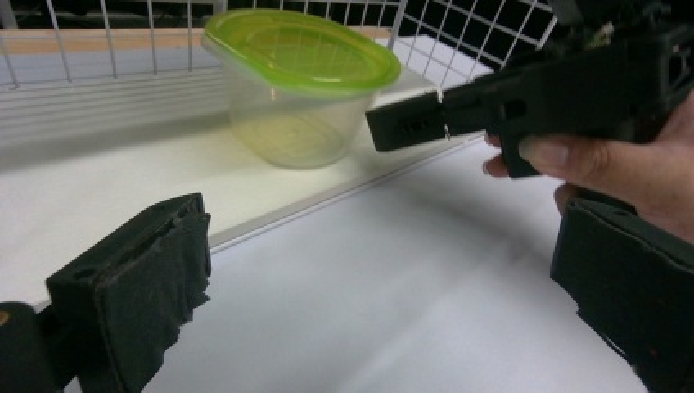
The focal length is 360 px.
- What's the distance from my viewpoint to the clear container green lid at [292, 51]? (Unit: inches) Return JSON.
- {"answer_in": 8.9}
